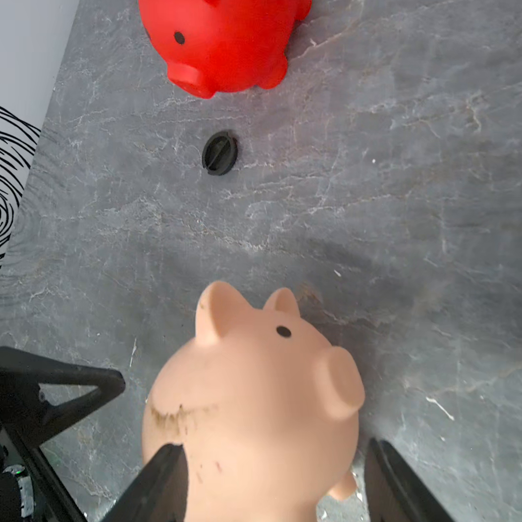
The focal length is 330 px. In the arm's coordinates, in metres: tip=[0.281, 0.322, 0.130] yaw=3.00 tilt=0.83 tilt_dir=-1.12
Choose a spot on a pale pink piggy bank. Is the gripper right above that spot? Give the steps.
Pale pink piggy bank: at (256, 396)
Where the gripper would land: (342, 420)
Gap right in the image: about -0.026 m
Gap up in the image: about 0.010 m
Image right, in the arm's axes = (cos(yaw), sin(yaw)) = (cos(3.00), sin(3.00)) = (-0.990, 0.141)
Image up, in the arm's axes = (-sin(yaw), cos(yaw)) = (-0.141, -0.990)
Move = gap right * image right + gap up * image up = -0.026 * (-0.990, 0.141) + 0.010 * (-0.141, -0.990) = (0.024, -0.014) m
New position = tip + move = (0.281, 0.322) + (0.024, -0.014) = (0.305, 0.308) m
Length of the move = sqrt(0.024^2 + (-0.014)^2) = 0.028 m
Lined up (within 0.02 m)? 0.028 >= 0.02, so no
